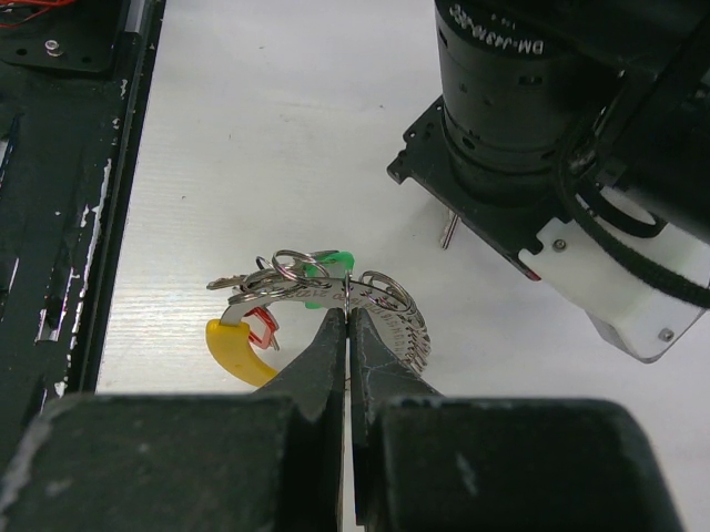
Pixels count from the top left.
I'm trying to figure out if the black motor housing at x=521, y=78 or the long yellow tag at x=239, y=349 is closer to the camera. Which?
a) the black motor housing
b) the long yellow tag
a)
I'm trying to figure out if the surface at x=523, y=255 or the surface at x=693, y=42 is closer to the camera. Which?
a) the surface at x=523, y=255
b) the surface at x=693, y=42
b)
I'm trying to figure out if the surface at x=2, y=181 or the surface at x=374, y=29 is closer to the camera. Which?
a) the surface at x=374, y=29
b) the surface at x=2, y=181
b)
I'm trying to figure out if the surface at x=120, y=334 or the surface at x=154, y=102 is closer to the camera. Which?
a) the surface at x=120, y=334
b) the surface at x=154, y=102
a)
For this image, determine the depth of the surface at x=17, y=314.
a) 240mm
b) 161mm
c) 357mm
d) 532mm
a)
